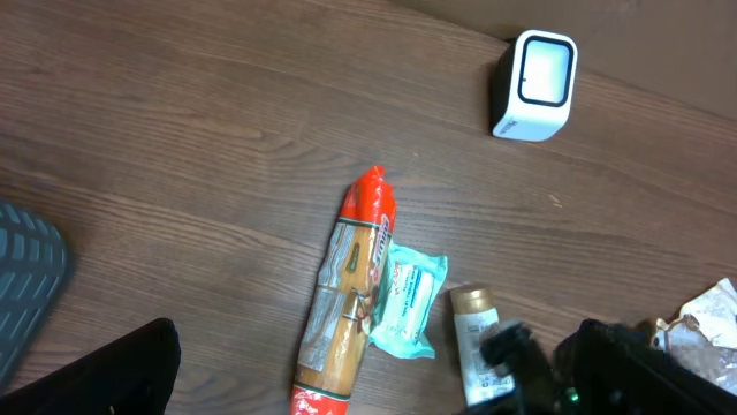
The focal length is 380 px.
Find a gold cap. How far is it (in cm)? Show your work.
Location: (472, 299)
Edges: (451, 302), (491, 295)
Size in the image = √((491 - 451)² + (302 - 295)²) = 41 px
Physical size ≈ 4.7 cm
Distance from the camera = focal length · physical size / size in the image = 380 · 4.7 / 41 = 43.6 cm
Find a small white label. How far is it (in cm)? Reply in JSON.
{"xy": [485, 386], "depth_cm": 41.5}
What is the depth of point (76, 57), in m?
0.45
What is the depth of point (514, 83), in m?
0.48
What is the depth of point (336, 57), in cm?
51.3
